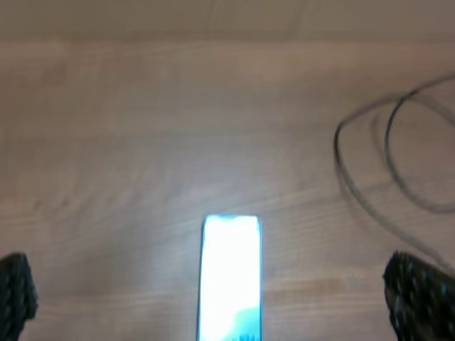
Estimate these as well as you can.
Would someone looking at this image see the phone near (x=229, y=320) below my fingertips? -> Yes.
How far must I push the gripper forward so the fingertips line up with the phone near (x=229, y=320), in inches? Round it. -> 8 inches ahead.
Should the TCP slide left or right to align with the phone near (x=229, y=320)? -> Confirmed: right.
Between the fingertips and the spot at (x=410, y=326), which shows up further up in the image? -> The fingertips are further up in the image.
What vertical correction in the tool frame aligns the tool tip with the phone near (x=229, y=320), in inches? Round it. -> Looks like 11 inches down.
